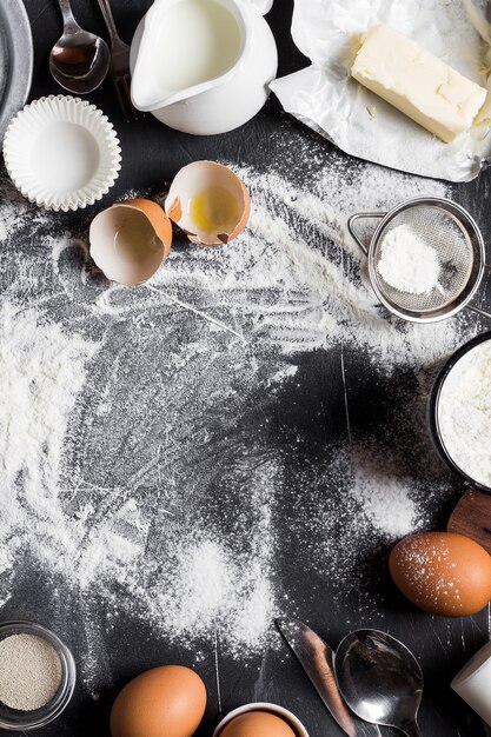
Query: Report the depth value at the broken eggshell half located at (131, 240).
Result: 72.8 centimetres
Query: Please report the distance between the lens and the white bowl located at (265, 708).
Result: 70.7 centimetres
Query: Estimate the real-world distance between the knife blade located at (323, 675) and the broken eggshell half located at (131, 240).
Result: 27.1 centimetres
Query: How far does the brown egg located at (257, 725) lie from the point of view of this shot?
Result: 68.6 centimetres
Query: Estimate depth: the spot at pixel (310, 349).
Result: 73.8 centimetres
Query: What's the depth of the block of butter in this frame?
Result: 71.1 centimetres
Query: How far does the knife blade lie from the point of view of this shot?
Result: 72.4 centimetres
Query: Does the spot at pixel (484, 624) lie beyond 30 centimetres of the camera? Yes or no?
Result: yes
